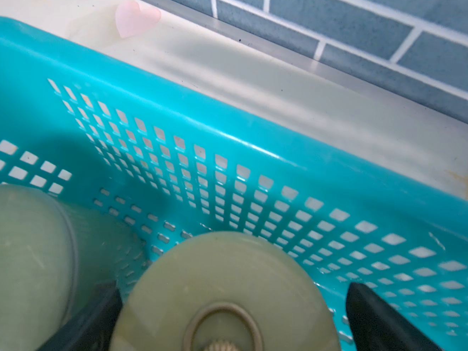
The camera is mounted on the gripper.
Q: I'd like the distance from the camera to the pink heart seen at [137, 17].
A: 0.275 m.
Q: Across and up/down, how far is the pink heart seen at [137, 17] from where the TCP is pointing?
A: 0.108 m left, then 0.099 m up.
